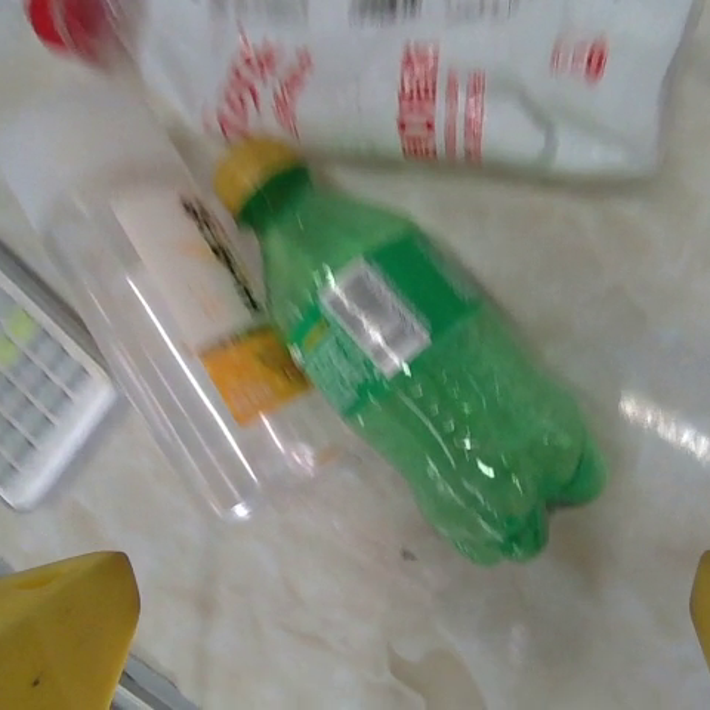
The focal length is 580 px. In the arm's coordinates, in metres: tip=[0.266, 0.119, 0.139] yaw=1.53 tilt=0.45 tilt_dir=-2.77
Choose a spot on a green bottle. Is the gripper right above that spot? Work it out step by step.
Green bottle: at (426, 400)
Going straight down, the gripper lands at: (465, 466)
Error right in the picture ~ -0.011 m
Error up in the picture ~ 0.021 m
Picture right, in the arm's axes = (cos(yaw), sin(yaw)) = (cos(1.53), sin(1.53)) = (0.041, 0.999)
Picture up, in the arm's axes = (-sin(yaw), cos(yaw)) = (-0.999, 0.041)
Move = error right * picture right + error up * picture up = -0.011 * (0.041, 0.999) + 0.021 * (-0.999, 0.041) = (-0.021, -0.010) m
New position = tip + move = (0.266, 0.119) + (-0.021, -0.010) = (0.245, 0.109) m
Distance to move = sqrt((-0.021)**2 + (-0.010)**2) = 0.023 m
Lined up (within 0.02 m)? 0.023 >= 0.02, so no
